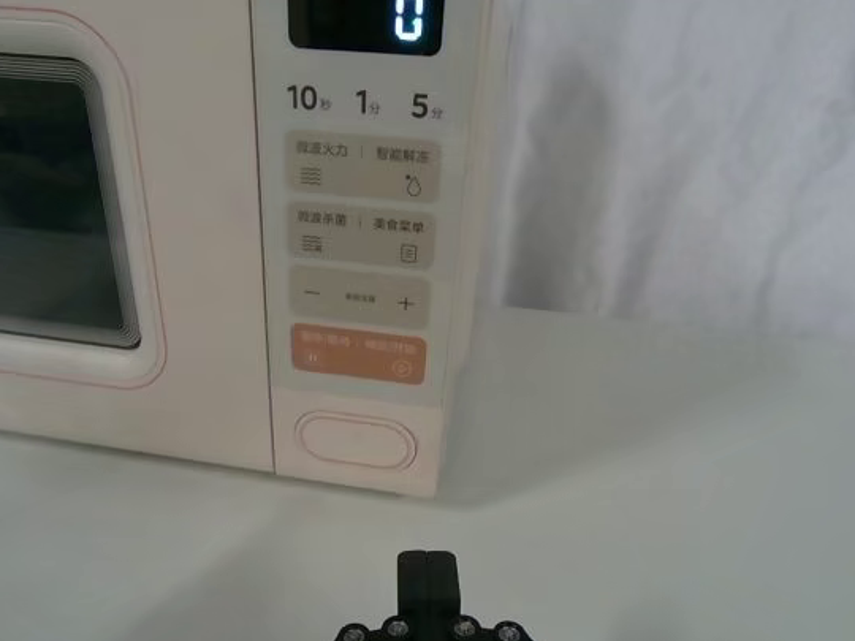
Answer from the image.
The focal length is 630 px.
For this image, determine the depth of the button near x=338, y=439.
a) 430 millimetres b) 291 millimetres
b)
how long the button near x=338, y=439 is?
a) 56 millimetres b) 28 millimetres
a)
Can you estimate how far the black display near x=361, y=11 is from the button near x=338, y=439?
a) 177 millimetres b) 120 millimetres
a)
